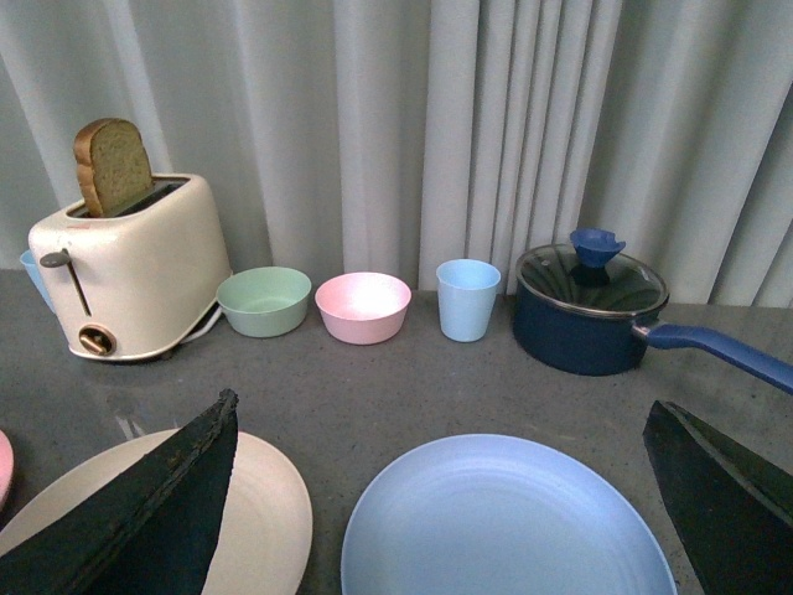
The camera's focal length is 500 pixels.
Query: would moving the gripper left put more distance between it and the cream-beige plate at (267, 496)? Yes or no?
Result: No
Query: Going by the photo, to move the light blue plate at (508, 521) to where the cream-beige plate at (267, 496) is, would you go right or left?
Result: Left
